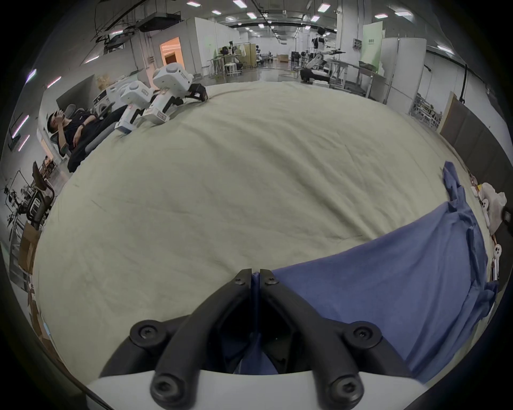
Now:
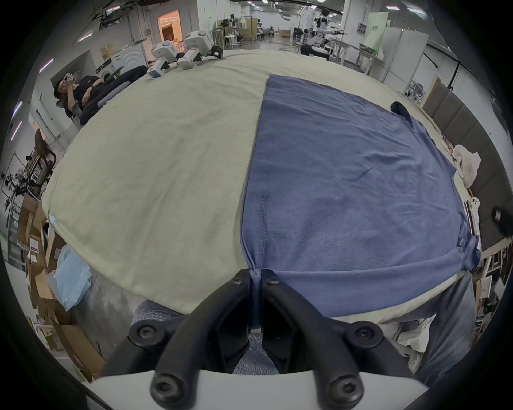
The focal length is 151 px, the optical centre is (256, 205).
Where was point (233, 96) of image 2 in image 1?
[184, 250]
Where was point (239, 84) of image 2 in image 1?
[201, 192]
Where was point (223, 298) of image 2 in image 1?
on the gripper
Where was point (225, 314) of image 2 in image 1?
on the gripper
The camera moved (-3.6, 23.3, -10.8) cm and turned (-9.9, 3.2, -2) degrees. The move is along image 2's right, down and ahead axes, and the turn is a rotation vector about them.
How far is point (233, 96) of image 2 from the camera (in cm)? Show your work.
In image 1: (184, 250)
Lens distortion: too large to triangulate
Depth by eye ≈ 24.5 cm
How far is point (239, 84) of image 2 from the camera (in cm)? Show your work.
In image 1: (201, 192)
Lens distortion: too large to triangulate
Depth by eye ≈ 27.6 cm
